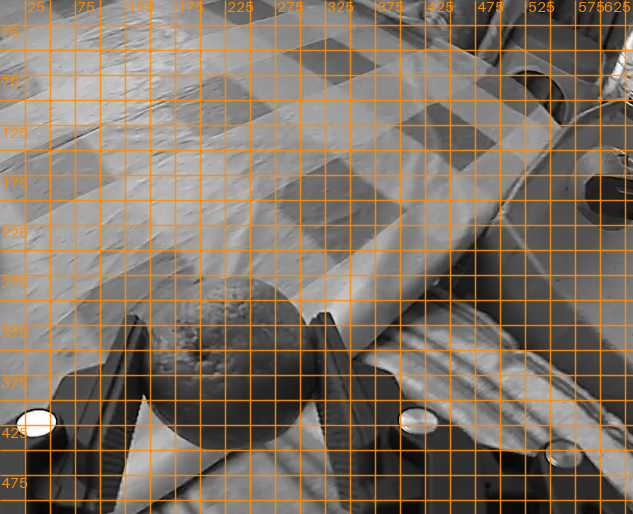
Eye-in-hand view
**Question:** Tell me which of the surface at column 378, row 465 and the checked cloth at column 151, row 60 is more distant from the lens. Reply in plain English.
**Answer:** The checked cloth at column 151, row 60, I'd say.

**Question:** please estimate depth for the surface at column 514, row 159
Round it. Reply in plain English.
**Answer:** It's 0.33 m away.

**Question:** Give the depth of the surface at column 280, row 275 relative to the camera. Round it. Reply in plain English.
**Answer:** 0.23 m from the camera.

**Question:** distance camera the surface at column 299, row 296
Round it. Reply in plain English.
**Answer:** Somewhere near 0.23 m.

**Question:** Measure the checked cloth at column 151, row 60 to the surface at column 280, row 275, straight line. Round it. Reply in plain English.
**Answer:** 0.21 m or so.

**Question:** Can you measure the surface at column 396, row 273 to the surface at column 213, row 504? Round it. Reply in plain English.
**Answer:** Roughly 0.14 m in a straight line.

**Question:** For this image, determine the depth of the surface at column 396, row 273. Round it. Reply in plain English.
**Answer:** Roughly 0.24 m from the viewpoint.

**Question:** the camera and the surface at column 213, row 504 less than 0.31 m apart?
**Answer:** yes

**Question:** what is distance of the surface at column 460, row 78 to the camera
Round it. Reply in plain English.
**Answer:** Its depth is about 0.39 m.

